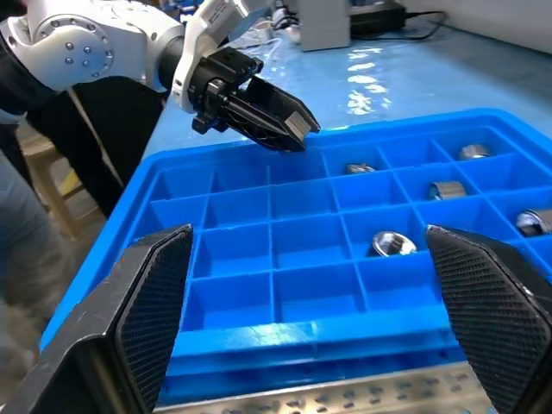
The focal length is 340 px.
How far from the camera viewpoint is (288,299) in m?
0.231

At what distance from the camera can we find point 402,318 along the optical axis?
0.166 m

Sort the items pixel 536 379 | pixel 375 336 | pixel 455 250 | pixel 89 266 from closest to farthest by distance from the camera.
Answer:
1. pixel 536 379
2. pixel 455 250
3. pixel 375 336
4. pixel 89 266

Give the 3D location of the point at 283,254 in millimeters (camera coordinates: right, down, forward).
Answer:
(10, 39, 270)

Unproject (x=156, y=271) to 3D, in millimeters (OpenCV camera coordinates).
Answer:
(-25, 14, 74)

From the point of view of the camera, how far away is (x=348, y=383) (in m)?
0.164

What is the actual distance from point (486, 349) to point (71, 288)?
216 millimetres

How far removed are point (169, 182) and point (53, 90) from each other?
124 millimetres

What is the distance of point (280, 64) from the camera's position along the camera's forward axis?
76.3 centimetres

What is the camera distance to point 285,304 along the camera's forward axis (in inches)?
9.10

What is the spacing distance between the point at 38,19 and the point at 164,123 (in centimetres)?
32.8

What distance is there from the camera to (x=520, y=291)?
65mm

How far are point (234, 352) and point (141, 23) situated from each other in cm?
25.5

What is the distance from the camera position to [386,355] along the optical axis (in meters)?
0.170

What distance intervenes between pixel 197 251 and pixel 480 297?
0.204 m

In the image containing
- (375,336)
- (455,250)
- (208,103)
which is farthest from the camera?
(208,103)

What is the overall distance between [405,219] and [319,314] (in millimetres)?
103

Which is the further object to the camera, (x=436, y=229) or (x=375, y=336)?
(x=375, y=336)

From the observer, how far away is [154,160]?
33.1 cm

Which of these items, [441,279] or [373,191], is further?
[373,191]

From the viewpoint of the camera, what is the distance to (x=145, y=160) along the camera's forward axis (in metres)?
0.331

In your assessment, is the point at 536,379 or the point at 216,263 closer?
the point at 536,379

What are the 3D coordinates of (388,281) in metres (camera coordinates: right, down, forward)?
(0.079, 0.051, 0.225)
